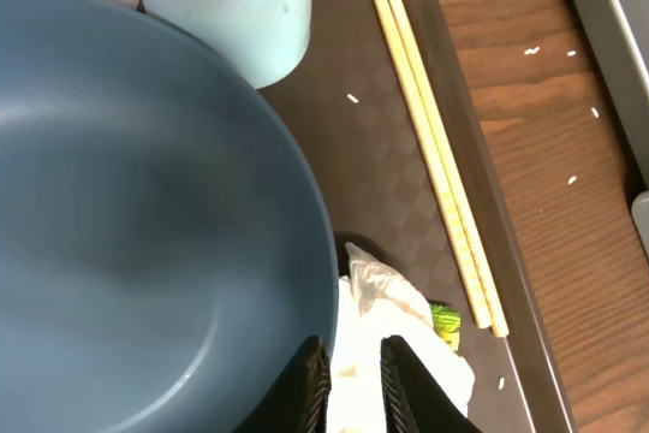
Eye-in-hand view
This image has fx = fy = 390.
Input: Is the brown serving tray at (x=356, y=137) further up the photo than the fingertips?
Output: Yes.
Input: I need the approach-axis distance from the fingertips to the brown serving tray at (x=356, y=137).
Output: 4.8 inches.
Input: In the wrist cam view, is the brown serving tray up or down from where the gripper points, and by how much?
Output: 0.9 inches up.
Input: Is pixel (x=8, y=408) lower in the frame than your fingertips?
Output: Yes.
